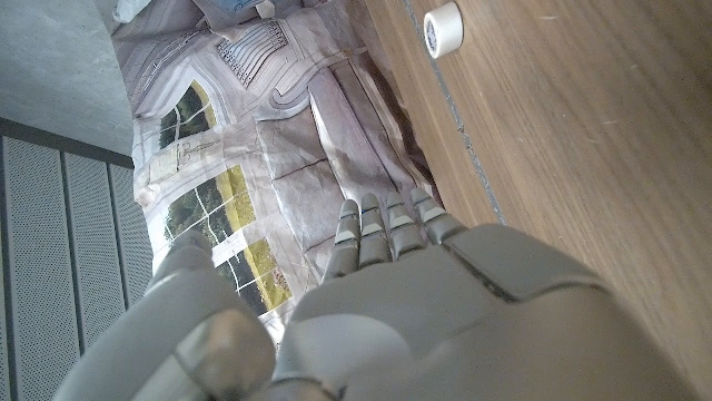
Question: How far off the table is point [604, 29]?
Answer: 0.0 inches

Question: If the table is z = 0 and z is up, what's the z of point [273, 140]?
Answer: 13.3 inches

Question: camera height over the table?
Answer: 5.1 inches

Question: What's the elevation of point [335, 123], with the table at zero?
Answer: 6.9 inches

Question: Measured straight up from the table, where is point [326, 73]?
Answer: 6.1 inches

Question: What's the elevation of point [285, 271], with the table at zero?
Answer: 15.3 inches

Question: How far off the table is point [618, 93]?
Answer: 0.0 inches

